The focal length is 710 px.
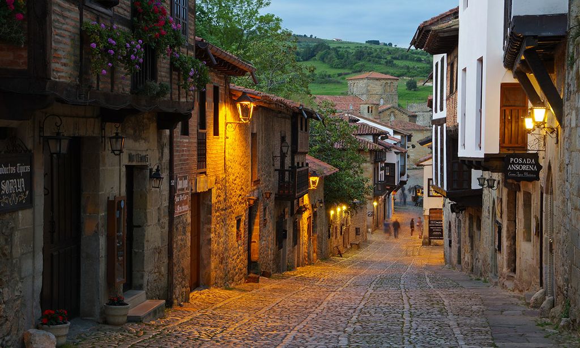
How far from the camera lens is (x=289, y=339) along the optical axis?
1044 cm

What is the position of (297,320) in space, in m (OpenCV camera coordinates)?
(0.12, 2.56, 12.46)

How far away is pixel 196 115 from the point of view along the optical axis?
15422 millimetres

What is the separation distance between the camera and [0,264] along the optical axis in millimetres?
7621

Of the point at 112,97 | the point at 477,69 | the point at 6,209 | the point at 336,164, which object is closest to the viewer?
the point at 6,209

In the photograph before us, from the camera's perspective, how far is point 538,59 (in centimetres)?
1159

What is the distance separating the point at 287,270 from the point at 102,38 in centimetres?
1887

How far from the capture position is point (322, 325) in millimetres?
11859

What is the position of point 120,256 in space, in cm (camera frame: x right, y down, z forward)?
(-255, 124, 1074)

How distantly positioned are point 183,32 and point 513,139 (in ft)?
26.4

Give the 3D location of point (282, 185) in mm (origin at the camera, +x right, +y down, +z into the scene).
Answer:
(-245, 382, 24594)

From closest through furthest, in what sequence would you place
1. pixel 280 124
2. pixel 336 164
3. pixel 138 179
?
pixel 138 179 < pixel 280 124 < pixel 336 164

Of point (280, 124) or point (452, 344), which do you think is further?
point (280, 124)

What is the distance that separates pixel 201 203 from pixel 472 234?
46.9ft

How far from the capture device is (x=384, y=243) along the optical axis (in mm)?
50531

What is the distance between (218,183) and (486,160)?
6.32 m

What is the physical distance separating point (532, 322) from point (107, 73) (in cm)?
770

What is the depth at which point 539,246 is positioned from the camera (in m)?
14.8

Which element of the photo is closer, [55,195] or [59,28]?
[59,28]

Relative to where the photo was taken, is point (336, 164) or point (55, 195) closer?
point (55, 195)

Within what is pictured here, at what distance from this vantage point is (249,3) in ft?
149

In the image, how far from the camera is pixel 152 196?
12320 mm

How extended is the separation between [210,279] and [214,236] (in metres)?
1.01
